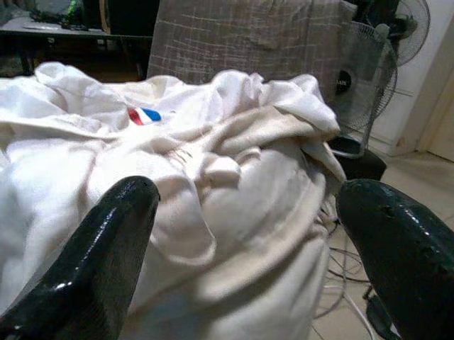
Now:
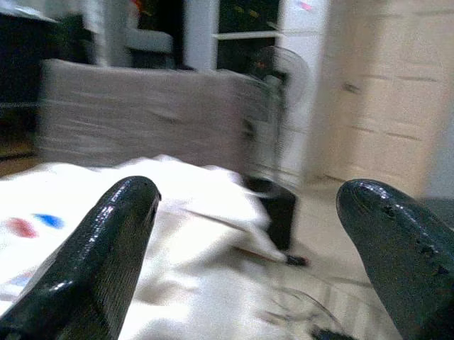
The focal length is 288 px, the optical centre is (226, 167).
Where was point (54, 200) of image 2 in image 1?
[155, 100]
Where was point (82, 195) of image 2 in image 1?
[178, 99]
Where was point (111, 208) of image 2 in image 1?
on the gripper
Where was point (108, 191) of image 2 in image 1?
on the gripper
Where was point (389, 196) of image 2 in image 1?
on the gripper
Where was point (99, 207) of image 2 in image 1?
on the gripper
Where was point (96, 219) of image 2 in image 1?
on the gripper
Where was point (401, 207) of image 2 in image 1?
on the gripper
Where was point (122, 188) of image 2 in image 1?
on the gripper
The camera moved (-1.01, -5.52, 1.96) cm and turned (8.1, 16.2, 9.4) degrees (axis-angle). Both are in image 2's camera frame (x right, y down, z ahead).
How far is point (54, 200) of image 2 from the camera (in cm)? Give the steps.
In image 1: (155, 100)
Lens distortion: small
Without the rotation = (155, 100) rotated by (-8.1, -16.2, -9.4) degrees = (54, 157)
Disparity in y = 157 - 200 = -43 px
Pixels from centre = 157 - 167 = -10 px
Depth = (focal length * move down - pixels from centre * move ahead) / disparity = (288 * (-5.52) - (-10) * 1.96) / (-43) = (-1589.76 - (-19.6)) / (-43) = -1570.16 / (-43) = 36.5 cm
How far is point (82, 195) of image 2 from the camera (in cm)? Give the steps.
In image 1: (178, 99)
Lens distortion: small
Without the rotation = (178, 99) rotated by (-8.1, -16.2, -9.4) degrees = (82, 153)
Disparity in y = 153 - 195 = -42 px
Pixels from centre = 153 - 167 = -14 px
Depth = (focal length * move down - pixels from centre * move ahead) / disparity = (288 * (-5.52) - (-14) * 1.96) / (-42) = (-1589.76 - (-27.44)) / (-42) = -1562.32 / (-42) = 37.2 cm
